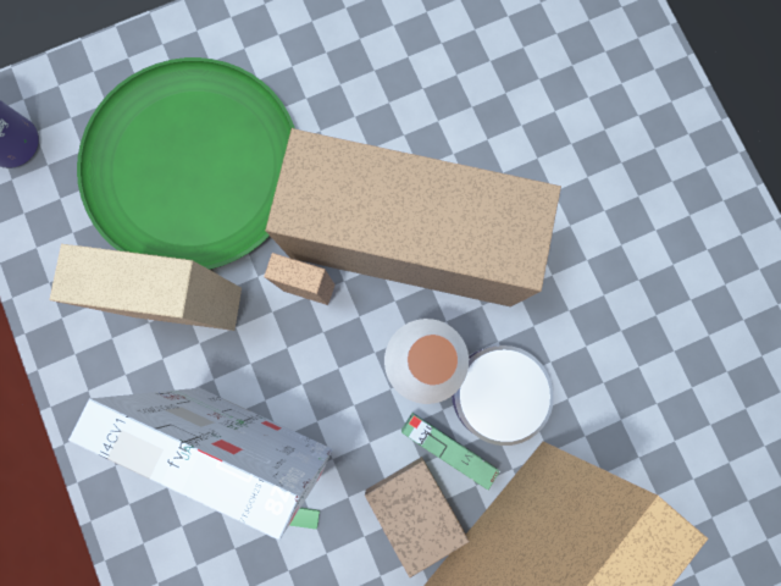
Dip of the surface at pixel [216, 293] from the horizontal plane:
90°
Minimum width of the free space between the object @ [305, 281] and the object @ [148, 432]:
11.1 centimeters
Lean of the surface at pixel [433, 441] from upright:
90°
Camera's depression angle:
83°
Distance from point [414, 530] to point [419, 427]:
8.5 centimeters
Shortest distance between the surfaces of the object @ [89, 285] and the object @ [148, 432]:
5.5 centimeters
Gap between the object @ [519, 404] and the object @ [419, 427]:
1.4 centimeters
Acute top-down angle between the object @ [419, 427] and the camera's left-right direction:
33°
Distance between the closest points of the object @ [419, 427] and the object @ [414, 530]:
1.0 centimeters
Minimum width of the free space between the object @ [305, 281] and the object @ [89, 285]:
3.9 centimeters
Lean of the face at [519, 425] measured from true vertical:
90°
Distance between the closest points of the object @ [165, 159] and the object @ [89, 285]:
0.5 centimeters
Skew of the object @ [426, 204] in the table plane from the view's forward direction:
78°
